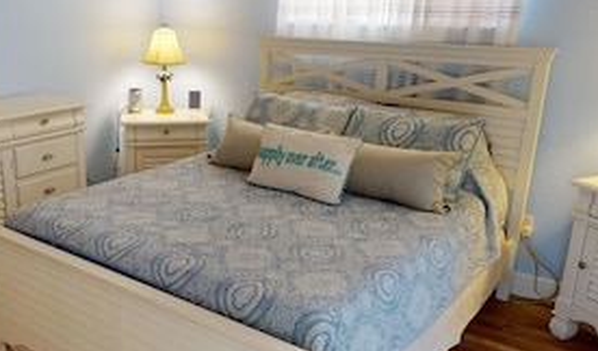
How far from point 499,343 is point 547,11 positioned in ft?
4.87

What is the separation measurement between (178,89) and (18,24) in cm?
126

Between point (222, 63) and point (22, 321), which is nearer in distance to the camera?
point (22, 321)

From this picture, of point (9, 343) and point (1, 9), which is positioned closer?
point (9, 343)

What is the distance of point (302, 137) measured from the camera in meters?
2.69

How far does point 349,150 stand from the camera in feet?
8.67

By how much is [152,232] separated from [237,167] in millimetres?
911

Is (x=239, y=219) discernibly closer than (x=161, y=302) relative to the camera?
No

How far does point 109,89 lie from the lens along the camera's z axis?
149 inches

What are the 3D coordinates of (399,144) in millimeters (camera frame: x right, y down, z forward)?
(416, -141, 2899)

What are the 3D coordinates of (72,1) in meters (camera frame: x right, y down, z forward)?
(-1.34, -1.04, 3.39)

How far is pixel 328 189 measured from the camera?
2.54 meters

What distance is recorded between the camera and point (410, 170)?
257 centimetres

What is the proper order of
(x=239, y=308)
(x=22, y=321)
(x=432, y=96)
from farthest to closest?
(x=432, y=96) > (x=22, y=321) > (x=239, y=308)

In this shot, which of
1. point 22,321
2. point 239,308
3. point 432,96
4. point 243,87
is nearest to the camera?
point 239,308

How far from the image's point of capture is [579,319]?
288 centimetres

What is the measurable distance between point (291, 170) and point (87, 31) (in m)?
1.77

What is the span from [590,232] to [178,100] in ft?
8.25

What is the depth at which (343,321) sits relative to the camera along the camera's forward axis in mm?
1692

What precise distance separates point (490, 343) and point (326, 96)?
4.57ft

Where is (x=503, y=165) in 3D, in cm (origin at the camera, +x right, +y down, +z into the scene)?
(91, -5, 314)

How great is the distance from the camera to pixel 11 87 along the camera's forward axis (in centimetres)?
311

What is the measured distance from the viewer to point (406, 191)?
2.55 metres
